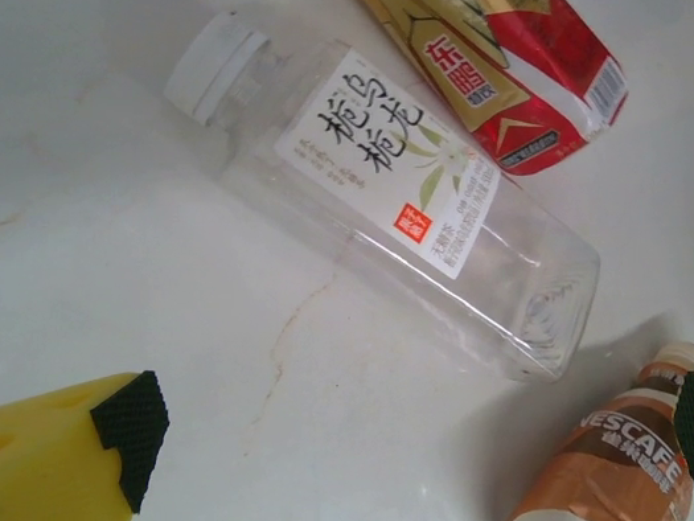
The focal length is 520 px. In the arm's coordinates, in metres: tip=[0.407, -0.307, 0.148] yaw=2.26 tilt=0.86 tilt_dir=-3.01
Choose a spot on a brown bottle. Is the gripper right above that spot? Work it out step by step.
Brown bottle: pixel (619, 463)
Spot straight below the gripper: (244, 365)
Offset right in the picture ≈ 0.152 m
Offset up in the picture ≈ -0.044 m
Picture right, in the arm's axes = (cos(yaw), sin(yaw)) = (cos(2.26), sin(2.26)) = (-0.636, 0.772)
Picture up, in the arm's axes = (-sin(yaw), cos(yaw)) = (-0.772, -0.636)
Move = offset right × picture right + offset up × picture up = 0.152 × (-0.636, 0.772) + (-0.044) × (-0.772, -0.636) = (-0.063, 0.145) m
Target = tip + move = (0.407, -0.307) + (-0.063, 0.145) = (0.344, -0.162) m
Distance to move = √((-0.063)² + 0.145²) = 0.158 m
Lined up (within 0.02 m)? 0.158 ≥ 0.02, so no
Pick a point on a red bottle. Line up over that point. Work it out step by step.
Red bottle: pixel (493, 46)
Spot straight below the gripper: (244, 365)
Offset right in the picture ≈ 0.082 m
Offset up in the picture ≈ 0.131 m
Picture right, in the arm's axes = (cos(yaw), sin(yaw)) = (cos(2.26), sin(2.26)) = (-0.636, 0.772)
Picture up, in the arm's axes = (-sin(yaw), cos(yaw)) = (-0.772, -0.636)
Move = offset right × picture right + offset up × picture up = 0.082 × (-0.636, 0.772) + 0.131 × (-0.772, -0.636) = (-0.153, -0.020) m
Target = tip + move = (0.407, -0.307) + (-0.153, -0.020) = (0.254, -0.327) m
Distance to move = √((-0.153)² + (-0.020)²) = 0.154 m
Lined up before moving (within 0.02 m)? 0.154 ≥ 0.02, so no
